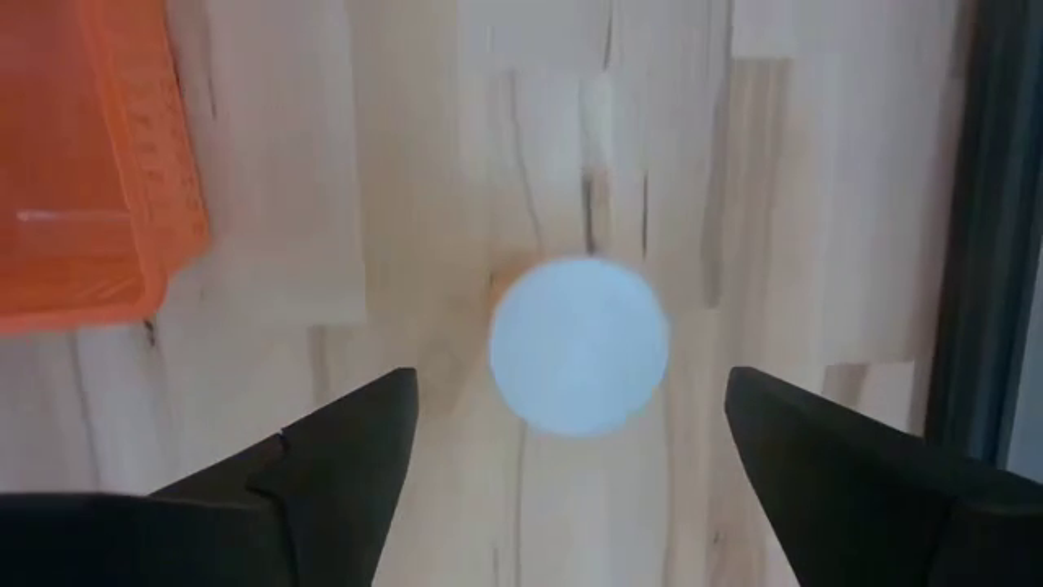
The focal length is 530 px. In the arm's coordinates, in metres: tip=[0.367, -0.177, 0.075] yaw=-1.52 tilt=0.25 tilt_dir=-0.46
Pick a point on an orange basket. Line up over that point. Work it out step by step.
Orange basket: at (103, 217)
Spot straight below the gripper: (555, 362)
Error right in the picture ~ -0.136 m
Error up in the picture ~ 0.035 m
Picture right, in the arm's axes = (cos(yaw), sin(yaw)) = (cos(-1.52), sin(-1.52)) = (0.051, -0.999)
Picture up, in the arm's axes = (-sin(yaw), cos(yaw)) = (0.999, 0.051)
Move = error right * picture right + error up * picture up = -0.136 * (0.051, -0.999) + 0.035 * (0.999, 0.051) = (0.028, 0.138) m
Goal = tip + move = (0.367, -0.177) + (0.028, 0.138) = (0.395, -0.039) m
Length of the move = sqrt(0.028**2 + 0.138**2) = 0.141 m
Lined up before the move (within 0.02 m)? 0.141 >= 0.02, so no
